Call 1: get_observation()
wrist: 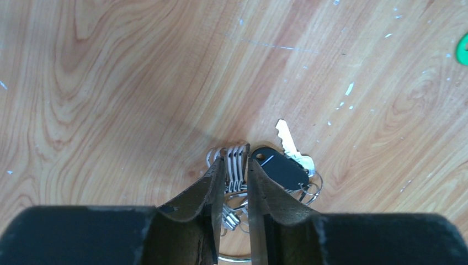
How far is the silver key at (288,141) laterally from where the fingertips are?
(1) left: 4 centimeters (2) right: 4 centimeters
2
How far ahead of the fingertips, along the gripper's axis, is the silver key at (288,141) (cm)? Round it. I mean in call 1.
2 centimeters.
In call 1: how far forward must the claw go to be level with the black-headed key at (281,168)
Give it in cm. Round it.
1 centimeter.
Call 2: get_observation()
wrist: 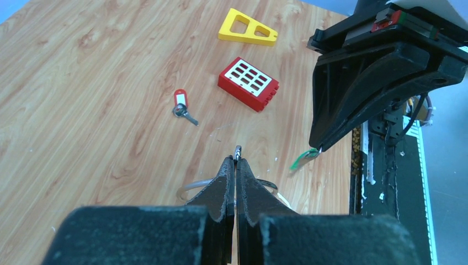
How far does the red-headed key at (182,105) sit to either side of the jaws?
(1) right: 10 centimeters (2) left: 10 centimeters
2
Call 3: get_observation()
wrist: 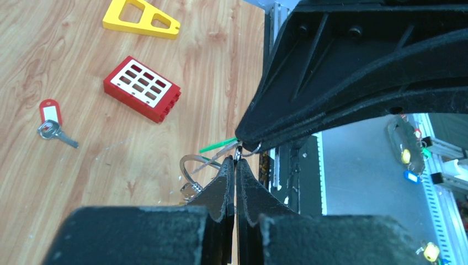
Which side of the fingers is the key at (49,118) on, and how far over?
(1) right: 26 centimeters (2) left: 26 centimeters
2
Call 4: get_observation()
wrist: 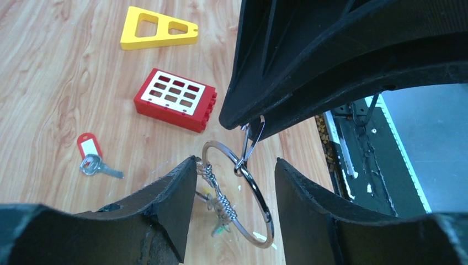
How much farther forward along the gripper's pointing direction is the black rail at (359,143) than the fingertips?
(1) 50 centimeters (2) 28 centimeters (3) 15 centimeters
3
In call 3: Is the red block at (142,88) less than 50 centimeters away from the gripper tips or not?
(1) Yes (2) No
1
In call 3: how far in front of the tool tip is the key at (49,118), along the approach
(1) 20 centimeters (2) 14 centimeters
2
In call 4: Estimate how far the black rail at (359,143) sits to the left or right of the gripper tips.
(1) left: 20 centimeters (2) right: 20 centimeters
2
